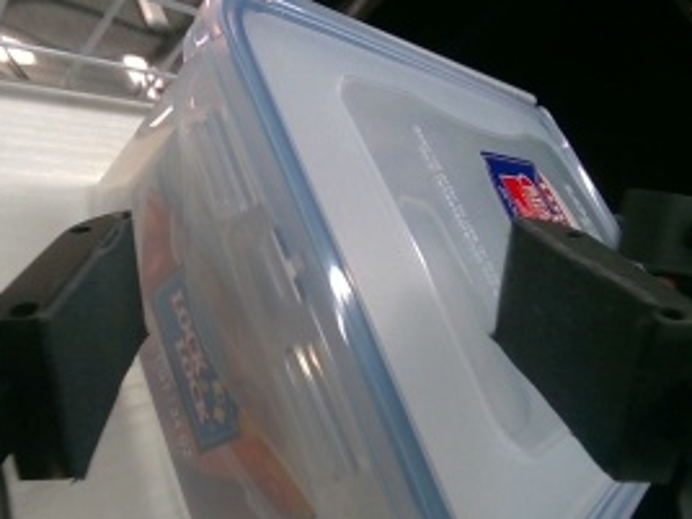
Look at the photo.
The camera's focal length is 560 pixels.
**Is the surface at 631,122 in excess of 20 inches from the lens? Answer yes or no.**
yes

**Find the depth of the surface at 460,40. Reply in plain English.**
The surface at 460,40 sits about 47.2 inches away.

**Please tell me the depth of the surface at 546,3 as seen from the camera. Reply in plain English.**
Depth: 43.7 inches.

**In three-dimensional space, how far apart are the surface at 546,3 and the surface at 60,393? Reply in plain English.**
Somewhere around 48.2 inches.

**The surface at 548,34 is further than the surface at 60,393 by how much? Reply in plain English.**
Roughly 41.1 inches farther from the camera.

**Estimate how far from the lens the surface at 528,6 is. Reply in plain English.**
44.4 inches.

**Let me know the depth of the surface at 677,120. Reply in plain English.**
Its depth is about 40.4 inches.

